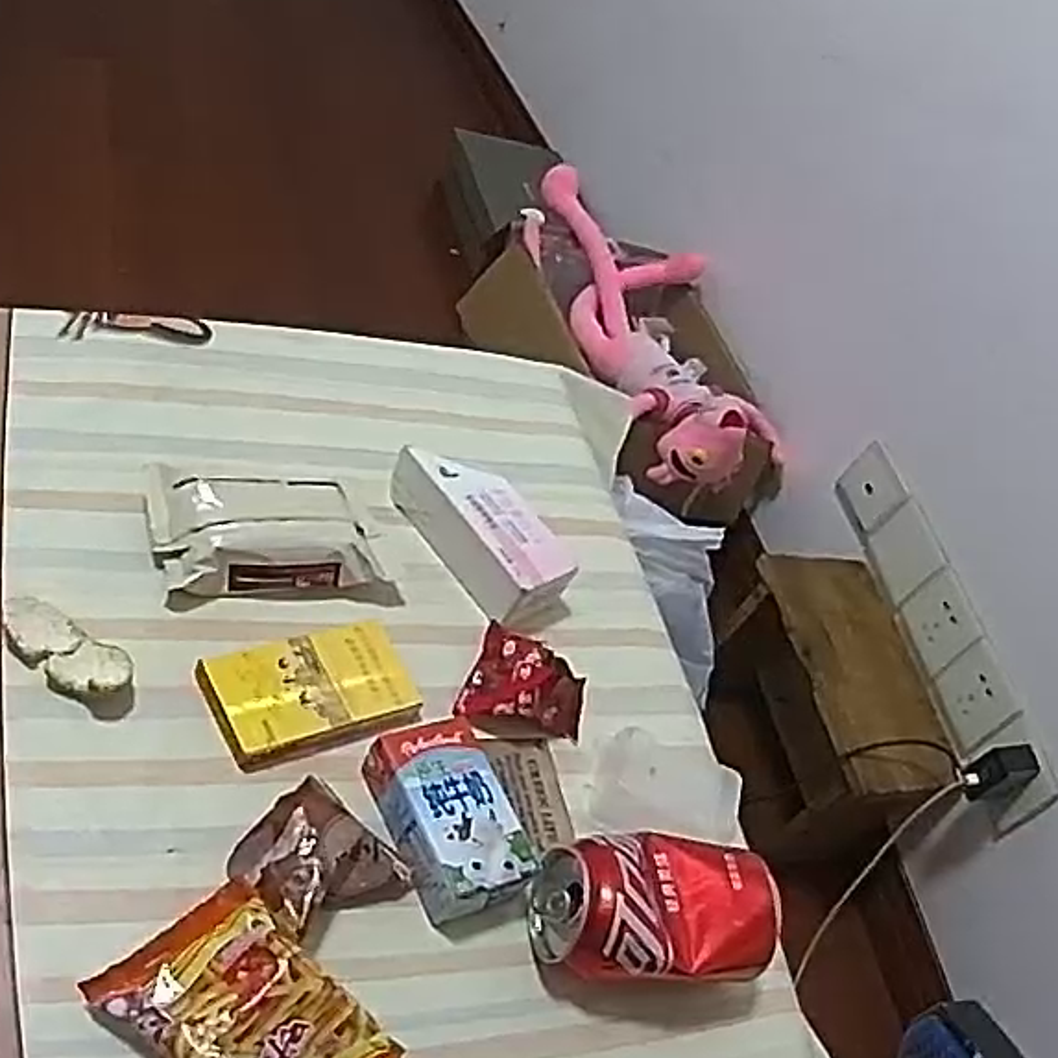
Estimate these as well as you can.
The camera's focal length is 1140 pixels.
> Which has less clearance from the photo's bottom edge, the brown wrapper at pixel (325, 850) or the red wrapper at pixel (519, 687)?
The brown wrapper.
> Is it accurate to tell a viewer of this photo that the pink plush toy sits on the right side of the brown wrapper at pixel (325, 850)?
Yes.
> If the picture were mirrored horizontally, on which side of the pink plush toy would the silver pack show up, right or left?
Right.
